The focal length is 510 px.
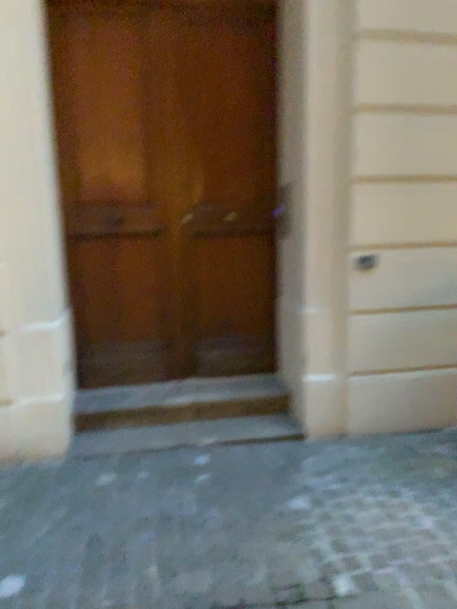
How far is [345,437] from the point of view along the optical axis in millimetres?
3076

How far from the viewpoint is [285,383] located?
3.37 metres

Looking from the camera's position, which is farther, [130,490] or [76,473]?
[76,473]

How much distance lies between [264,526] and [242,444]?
76 centimetres

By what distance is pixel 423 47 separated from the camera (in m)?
2.78

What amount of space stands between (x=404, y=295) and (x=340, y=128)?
3.40 feet

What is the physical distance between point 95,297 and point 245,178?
49.1 inches

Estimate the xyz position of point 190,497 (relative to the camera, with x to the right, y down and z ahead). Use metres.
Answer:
(-0.17, 0.94, 2.40)

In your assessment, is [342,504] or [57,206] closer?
[342,504]

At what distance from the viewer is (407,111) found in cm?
284

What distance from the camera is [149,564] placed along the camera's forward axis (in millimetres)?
1961

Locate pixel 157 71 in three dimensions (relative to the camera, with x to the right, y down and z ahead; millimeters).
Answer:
(-434, -1398, 3145)

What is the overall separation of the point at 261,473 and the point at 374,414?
88cm

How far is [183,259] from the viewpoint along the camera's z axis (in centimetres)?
336

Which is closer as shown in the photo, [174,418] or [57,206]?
[57,206]

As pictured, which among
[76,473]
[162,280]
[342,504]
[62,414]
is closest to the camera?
[342,504]

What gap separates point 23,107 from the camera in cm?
254

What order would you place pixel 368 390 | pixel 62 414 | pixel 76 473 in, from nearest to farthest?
pixel 76 473 → pixel 62 414 → pixel 368 390

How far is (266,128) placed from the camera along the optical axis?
3340mm

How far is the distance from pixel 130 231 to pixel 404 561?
7.67ft

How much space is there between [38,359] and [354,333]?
1799 mm

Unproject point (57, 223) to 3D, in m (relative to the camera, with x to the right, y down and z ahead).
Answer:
(-0.91, -0.40, 2.72)

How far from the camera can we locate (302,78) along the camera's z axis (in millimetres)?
2828
